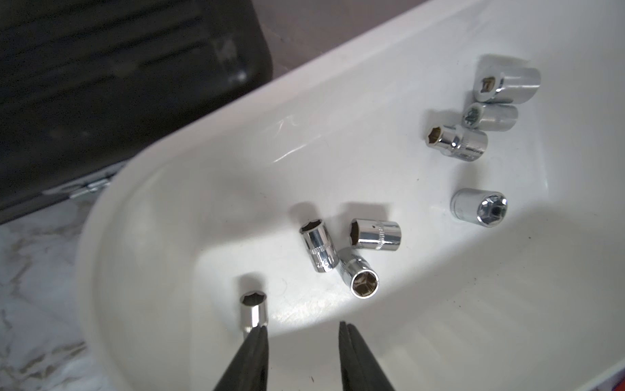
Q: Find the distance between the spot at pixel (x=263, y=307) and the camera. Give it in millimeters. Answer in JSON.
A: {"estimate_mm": 132}
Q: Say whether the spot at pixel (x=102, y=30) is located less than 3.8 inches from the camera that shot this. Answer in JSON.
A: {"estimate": true}
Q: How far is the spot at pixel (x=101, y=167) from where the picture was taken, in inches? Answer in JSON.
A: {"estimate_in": 2.7}
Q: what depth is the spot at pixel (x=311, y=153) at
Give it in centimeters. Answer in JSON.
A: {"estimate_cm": 12.8}
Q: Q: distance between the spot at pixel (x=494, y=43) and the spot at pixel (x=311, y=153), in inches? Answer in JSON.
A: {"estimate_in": 4.5}
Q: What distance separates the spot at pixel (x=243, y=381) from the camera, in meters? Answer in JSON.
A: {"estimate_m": 0.063}
